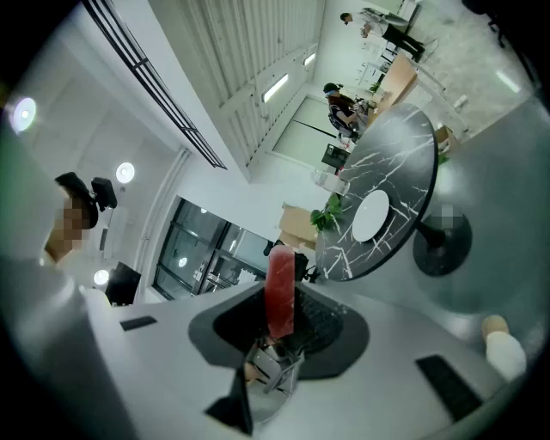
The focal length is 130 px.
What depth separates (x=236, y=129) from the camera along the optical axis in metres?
2.413

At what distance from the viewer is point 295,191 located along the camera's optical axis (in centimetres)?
364.4

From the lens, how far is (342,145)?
397.7 centimetres

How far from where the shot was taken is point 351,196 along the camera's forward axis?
523mm

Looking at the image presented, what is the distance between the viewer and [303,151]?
13.455 feet

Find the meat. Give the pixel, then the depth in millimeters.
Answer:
[280,290], 85 millimeters

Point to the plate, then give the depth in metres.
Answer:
(369,215), 0.324 metres

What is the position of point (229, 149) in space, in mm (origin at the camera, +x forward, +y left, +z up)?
(2171, 909, 1292)

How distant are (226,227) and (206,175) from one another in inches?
71.47

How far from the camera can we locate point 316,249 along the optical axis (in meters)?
0.721

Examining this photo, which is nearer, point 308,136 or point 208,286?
point 208,286

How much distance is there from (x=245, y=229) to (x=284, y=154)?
2770mm

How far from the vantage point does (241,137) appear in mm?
2736

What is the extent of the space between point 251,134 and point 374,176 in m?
3.536

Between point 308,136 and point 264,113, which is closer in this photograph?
point 264,113

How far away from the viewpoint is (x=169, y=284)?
3371 millimetres

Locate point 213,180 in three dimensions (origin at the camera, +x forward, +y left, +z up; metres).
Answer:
(3.718, 2.002, 1.224)

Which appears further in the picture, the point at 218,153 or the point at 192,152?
the point at 192,152

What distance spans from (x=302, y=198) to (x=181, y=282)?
460.8 cm
